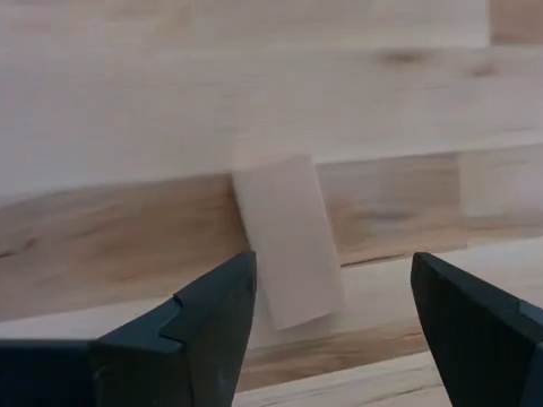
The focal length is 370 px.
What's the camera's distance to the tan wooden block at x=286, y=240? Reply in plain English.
13.8 cm from the camera.

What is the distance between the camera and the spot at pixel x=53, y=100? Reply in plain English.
About 13.1 cm from the camera.

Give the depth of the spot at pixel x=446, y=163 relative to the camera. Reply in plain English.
Depth: 15.0 cm.

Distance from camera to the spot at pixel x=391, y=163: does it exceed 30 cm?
no

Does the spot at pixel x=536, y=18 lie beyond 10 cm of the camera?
yes

